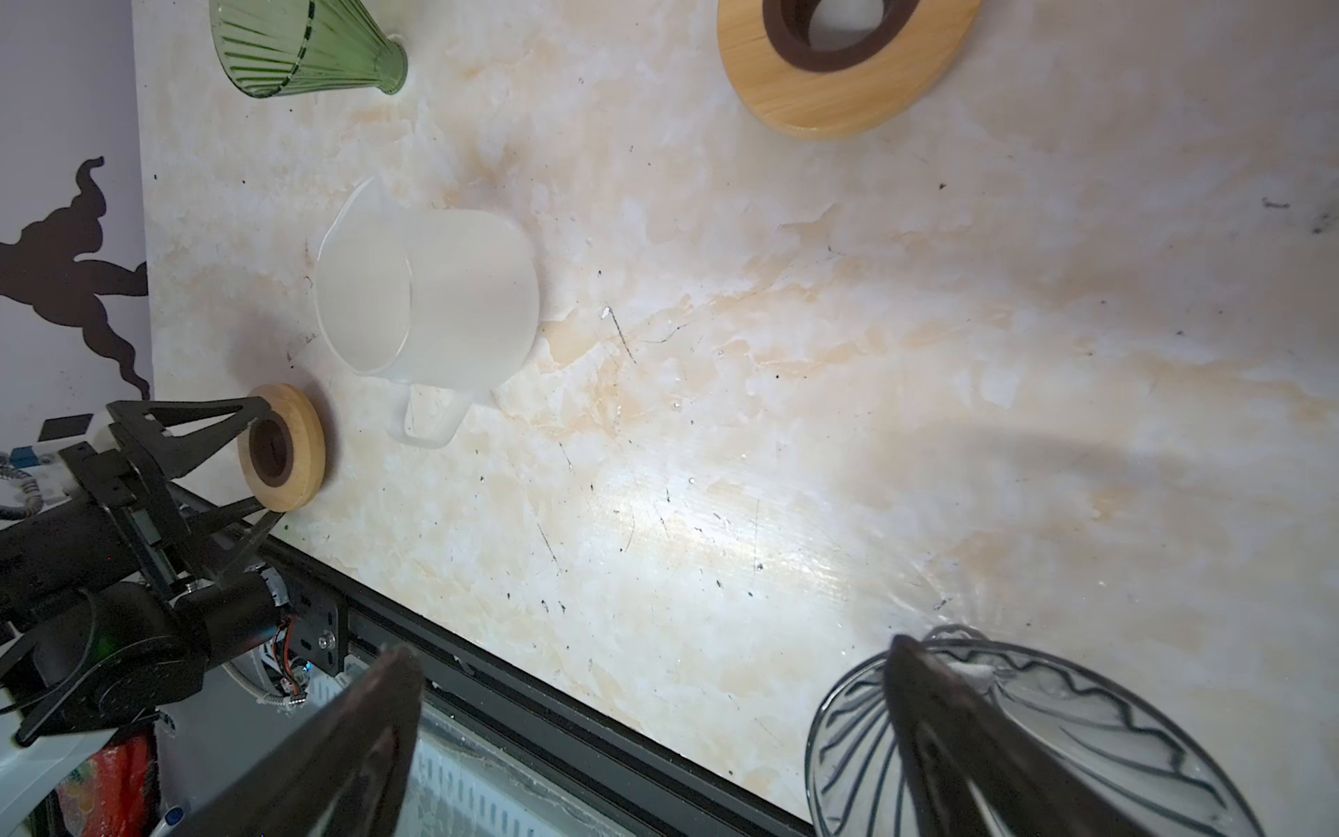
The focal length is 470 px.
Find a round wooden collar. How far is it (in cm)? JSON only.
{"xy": [816, 94], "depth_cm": 18.9}
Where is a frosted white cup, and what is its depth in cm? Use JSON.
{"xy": [425, 286], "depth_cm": 23.1}
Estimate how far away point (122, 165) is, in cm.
52.3
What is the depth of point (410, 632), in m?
0.380
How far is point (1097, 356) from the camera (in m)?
0.180
